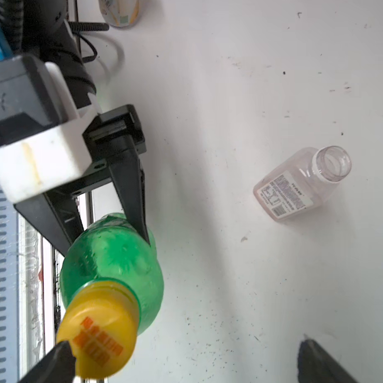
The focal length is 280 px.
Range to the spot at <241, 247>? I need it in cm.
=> 42.5 cm.
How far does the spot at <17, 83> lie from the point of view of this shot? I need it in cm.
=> 9.7 cm.
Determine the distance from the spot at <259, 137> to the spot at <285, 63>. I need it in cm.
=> 16.2 cm.
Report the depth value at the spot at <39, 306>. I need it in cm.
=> 35.1 cm.
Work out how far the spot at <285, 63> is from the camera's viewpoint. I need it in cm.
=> 53.4 cm.
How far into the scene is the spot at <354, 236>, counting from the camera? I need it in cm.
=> 46.9 cm.
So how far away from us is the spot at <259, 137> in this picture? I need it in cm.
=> 48.0 cm.
